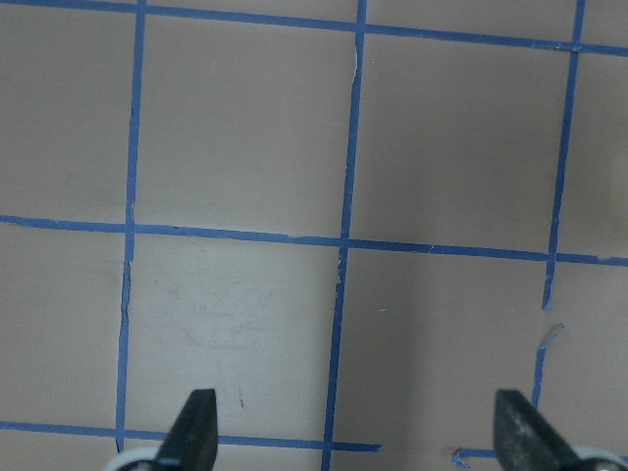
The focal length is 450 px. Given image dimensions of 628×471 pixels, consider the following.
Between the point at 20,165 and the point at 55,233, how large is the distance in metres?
0.083

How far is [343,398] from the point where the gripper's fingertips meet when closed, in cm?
39.3

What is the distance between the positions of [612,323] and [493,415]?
17.7cm

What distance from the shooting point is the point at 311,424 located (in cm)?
53.2

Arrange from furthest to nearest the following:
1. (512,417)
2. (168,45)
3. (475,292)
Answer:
(475,292) → (168,45) → (512,417)

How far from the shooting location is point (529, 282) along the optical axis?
526mm

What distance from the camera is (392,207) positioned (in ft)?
1.690

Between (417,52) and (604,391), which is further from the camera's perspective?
(604,391)

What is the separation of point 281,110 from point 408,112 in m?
0.142

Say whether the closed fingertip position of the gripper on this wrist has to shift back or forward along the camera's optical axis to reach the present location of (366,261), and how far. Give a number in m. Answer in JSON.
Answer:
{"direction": "forward", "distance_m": 0.359}

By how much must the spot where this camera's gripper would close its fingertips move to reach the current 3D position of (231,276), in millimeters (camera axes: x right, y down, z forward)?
(-109, -13, 355)

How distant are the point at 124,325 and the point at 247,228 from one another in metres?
0.179

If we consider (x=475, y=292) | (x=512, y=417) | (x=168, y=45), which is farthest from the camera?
(x=475, y=292)

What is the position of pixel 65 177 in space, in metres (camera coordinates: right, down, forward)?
(-0.277, -0.066, 0.501)

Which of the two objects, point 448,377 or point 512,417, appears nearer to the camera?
point 512,417

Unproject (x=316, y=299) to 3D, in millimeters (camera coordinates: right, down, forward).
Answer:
(0, 71, 521)

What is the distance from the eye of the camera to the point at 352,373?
1.734 feet

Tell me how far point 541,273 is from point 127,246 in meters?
0.473

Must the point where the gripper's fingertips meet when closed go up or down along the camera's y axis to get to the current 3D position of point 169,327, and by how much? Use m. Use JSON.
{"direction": "down", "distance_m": 0.045}

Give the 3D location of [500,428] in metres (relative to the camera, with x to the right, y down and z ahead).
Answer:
(0.057, 0.059, 0.140)

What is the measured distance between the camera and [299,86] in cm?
50.2

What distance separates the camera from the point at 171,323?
0.518 m

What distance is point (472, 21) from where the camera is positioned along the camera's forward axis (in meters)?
0.502

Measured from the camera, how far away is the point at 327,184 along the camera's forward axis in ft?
1.676

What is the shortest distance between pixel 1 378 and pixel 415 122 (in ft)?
1.810

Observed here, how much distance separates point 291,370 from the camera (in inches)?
20.71
